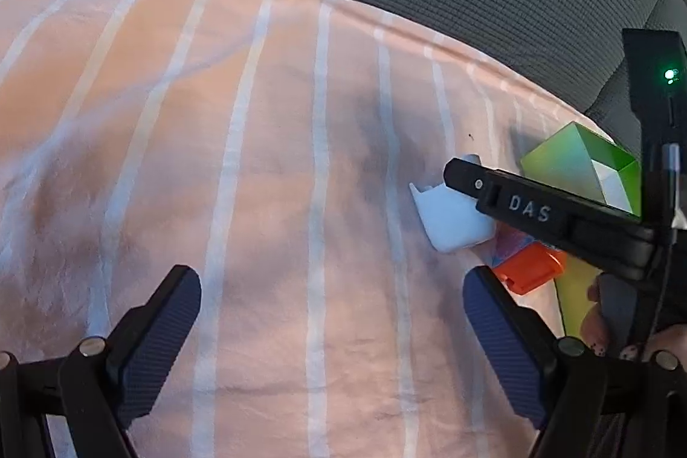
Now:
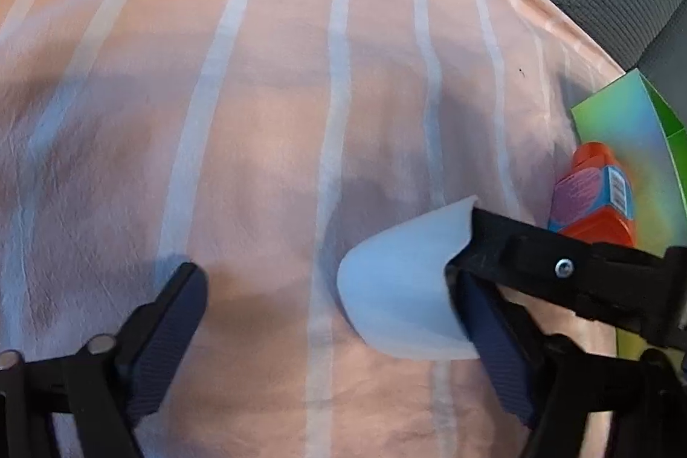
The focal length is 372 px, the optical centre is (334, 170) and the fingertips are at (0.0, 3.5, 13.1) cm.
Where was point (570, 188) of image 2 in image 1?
[511, 229]
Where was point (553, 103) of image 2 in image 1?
[503, 156]
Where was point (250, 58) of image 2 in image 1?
[255, 149]
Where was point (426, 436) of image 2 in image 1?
[394, 416]
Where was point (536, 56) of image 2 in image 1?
[486, 118]
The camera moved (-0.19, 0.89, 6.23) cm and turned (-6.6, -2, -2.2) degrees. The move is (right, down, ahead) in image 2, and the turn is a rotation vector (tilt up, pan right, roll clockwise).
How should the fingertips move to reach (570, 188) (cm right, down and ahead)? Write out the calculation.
Match in image 1: (511, 229)
Lens distortion: too large to triangulate
Depth by eye ≈ 18.9 cm
Right of the camera ≈ 14.1 cm
Down from the camera ≈ 1.1 cm
Offset = (right, down, depth) - fingertips = (14.1, 1.1, 18.9) - (0.0, 3.5, 13.1) = (14.1, -2.4, 5.8) cm
Between the fingers? no
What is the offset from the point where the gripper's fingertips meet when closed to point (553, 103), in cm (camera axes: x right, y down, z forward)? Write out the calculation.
Match in image 1: (503, 156)
Lens distortion: too large to triangulate
Depth by eye ≈ 24.0 cm
Right of the camera ≈ 16.4 cm
Down from the camera ≈ -5.1 cm
Offset = (right, down, depth) - fingertips = (16.4, -5.1, 24.0) - (0.0, 3.5, 13.1) = (16.4, -8.6, 10.9) cm
Between the fingers? no
